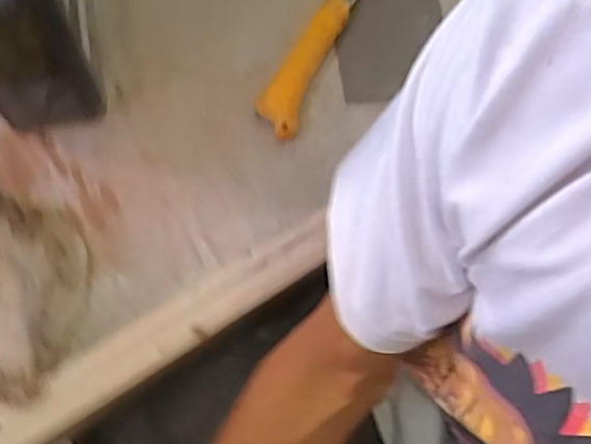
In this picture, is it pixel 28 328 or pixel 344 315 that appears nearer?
pixel 344 315

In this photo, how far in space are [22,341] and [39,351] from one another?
0.03 meters

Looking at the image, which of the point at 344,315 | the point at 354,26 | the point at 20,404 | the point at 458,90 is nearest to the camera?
the point at 458,90

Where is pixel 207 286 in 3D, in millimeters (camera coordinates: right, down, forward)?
(-66, 48, 476)

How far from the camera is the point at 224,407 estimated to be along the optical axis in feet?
1.71

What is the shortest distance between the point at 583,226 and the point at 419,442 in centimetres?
33.8

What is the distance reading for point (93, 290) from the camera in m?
0.51

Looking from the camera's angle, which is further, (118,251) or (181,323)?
(118,251)

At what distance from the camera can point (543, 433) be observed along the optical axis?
0.982 feet

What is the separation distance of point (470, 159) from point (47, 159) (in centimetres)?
38.9

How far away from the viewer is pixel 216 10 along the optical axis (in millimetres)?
575

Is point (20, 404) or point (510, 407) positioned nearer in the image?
point (510, 407)

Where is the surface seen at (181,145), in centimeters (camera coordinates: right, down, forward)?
(-9.7, -6.4, 54.3)

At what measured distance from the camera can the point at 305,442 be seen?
442mm

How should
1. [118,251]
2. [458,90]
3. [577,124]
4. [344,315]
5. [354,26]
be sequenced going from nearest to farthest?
[577,124], [458,90], [344,315], [118,251], [354,26]

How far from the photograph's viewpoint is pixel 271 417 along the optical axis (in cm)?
44.3

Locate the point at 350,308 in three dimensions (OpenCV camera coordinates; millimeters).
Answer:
(30, 49, 373)

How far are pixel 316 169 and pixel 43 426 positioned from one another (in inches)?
11.38

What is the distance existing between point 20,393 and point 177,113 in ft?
0.84

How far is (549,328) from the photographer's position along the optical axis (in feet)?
0.87

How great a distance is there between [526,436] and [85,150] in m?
0.39

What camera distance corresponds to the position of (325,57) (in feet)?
1.87

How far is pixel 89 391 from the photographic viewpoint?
0.45 metres
